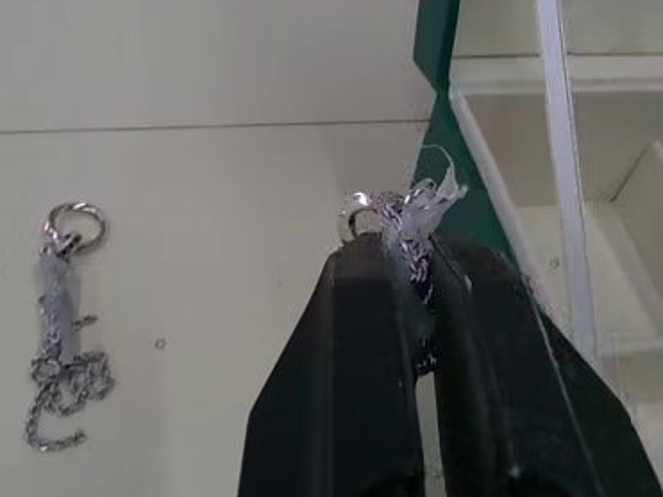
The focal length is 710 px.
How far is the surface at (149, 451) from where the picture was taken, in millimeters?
197
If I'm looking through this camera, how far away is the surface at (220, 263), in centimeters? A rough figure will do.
24
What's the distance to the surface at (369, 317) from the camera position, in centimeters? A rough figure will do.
8
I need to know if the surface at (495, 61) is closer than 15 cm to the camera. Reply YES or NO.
NO
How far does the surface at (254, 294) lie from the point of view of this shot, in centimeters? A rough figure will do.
23
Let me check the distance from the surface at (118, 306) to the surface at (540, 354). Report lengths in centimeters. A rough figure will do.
18
